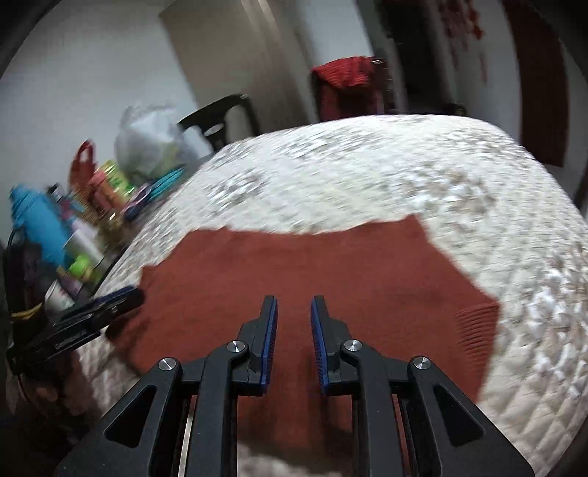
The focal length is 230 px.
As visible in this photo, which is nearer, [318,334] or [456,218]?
[318,334]

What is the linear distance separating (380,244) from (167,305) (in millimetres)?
221

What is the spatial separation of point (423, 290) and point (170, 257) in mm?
293

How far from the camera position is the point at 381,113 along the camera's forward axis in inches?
33.34

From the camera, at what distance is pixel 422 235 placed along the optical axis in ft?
0.582

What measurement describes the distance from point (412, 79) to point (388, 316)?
3593 mm

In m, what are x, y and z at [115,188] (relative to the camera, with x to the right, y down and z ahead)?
(-0.685, -0.226, 0.659)

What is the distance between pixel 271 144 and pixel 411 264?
0.496 m

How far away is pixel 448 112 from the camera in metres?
2.125

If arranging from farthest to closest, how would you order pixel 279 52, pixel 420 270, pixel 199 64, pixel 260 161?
pixel 199 64 → pixel 279 52 → pixel 260 161 → pixel 420 270

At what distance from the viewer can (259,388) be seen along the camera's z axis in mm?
63

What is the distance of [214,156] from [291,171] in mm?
421

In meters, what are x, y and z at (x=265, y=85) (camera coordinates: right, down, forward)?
(-0.140, -0.826, 0.939)

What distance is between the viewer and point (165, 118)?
70.7cm

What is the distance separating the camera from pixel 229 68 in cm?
89.1

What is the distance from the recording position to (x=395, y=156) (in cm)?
32.0

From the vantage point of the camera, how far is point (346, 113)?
90.8 centimetres

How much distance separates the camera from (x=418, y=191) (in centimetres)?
24.2

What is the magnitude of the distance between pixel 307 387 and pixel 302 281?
9.0 centimetres

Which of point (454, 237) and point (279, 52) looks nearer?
point (454, 237)

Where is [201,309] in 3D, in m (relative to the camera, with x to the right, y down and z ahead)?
(-0.083, 0.058, 0.191)

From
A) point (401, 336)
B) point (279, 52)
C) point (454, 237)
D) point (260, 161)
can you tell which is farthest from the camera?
point (279, 52)

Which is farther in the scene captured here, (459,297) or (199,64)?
(199,64)
